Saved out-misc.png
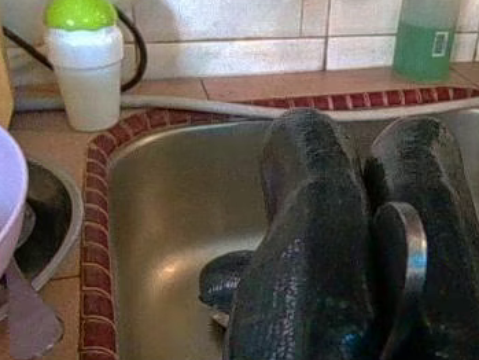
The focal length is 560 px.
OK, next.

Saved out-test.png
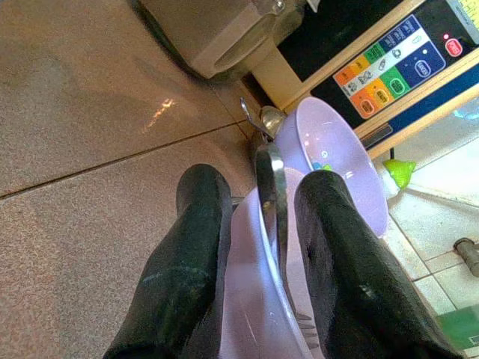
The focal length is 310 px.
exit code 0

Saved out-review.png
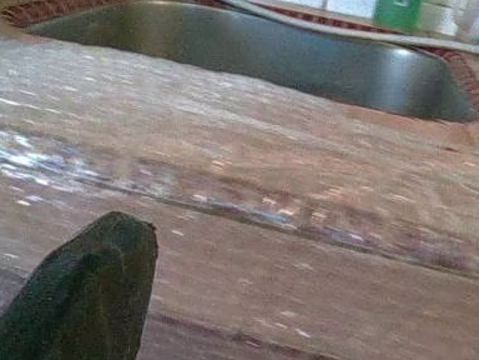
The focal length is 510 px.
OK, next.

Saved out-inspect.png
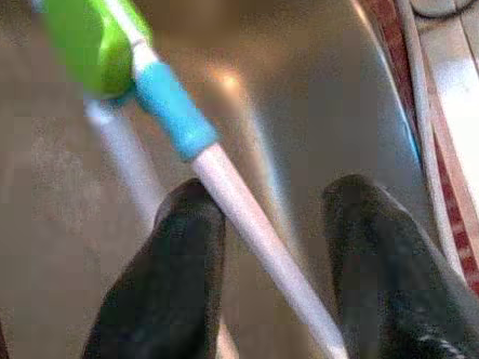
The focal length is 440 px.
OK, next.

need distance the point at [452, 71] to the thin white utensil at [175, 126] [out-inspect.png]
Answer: 14.8 inches
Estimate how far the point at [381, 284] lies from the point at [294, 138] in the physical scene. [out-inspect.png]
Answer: 12.5 inches
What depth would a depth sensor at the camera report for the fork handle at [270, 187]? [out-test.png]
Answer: 4.2 inches
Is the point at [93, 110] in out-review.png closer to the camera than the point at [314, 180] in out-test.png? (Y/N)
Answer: N
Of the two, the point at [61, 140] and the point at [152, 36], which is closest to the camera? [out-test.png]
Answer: The point at [61, 140]
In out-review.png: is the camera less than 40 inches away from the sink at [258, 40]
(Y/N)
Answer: Y
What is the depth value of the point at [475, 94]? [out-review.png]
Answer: 17.5 inches
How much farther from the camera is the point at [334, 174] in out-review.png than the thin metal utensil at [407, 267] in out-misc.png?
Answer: 7.2 inches
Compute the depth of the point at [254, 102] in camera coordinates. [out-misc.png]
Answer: 20.2 inches
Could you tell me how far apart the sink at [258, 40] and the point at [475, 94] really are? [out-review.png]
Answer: 12.3 inches
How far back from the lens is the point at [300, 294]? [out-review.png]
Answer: 9.0 inches
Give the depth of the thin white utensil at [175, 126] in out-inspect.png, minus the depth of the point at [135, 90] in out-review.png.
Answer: -8.8 inches
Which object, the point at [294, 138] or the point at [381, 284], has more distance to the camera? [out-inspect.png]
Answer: The point at [294, 138]
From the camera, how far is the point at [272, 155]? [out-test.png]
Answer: 4.3 inches
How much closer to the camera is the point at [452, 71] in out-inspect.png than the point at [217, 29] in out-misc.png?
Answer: 6.1 inches
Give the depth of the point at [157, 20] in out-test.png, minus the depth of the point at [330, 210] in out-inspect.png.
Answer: 6.7 inches
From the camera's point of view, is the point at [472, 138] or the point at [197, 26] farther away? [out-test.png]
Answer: The point at [472, 138]
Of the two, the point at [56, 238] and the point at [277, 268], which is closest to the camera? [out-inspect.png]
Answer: The point at [277, 268]
